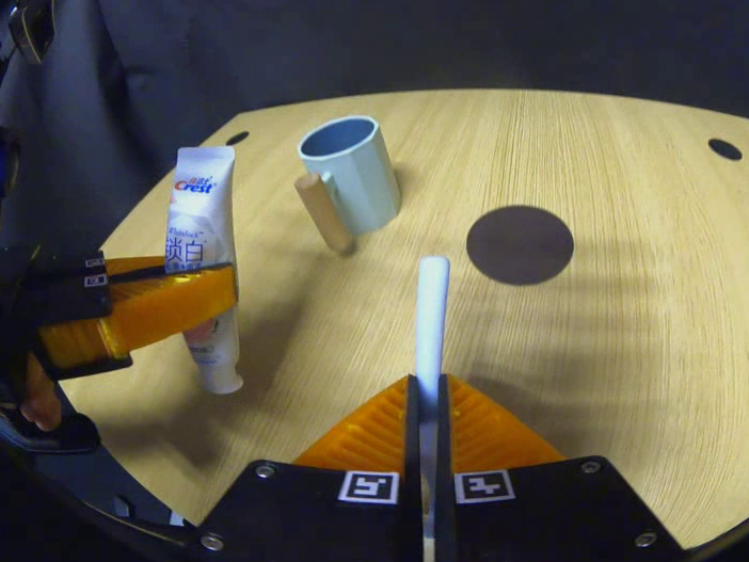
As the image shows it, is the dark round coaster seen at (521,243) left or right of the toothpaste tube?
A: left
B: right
B: right
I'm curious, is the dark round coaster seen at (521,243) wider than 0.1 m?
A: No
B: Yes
A: No
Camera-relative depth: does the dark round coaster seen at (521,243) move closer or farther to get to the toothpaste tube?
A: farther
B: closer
B: closer
